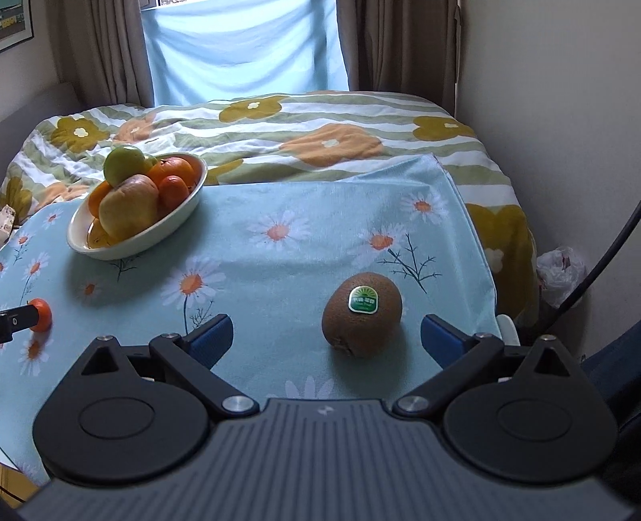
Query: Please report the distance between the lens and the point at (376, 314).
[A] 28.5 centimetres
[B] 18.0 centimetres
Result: B
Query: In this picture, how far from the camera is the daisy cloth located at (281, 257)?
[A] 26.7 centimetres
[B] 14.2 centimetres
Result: A
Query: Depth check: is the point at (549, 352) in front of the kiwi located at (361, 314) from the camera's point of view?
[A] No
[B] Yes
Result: B
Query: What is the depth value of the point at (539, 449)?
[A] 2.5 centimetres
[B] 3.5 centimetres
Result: B
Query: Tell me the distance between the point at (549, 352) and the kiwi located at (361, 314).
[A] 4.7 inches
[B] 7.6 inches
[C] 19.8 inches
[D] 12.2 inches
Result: A
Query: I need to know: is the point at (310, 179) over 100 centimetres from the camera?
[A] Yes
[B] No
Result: B
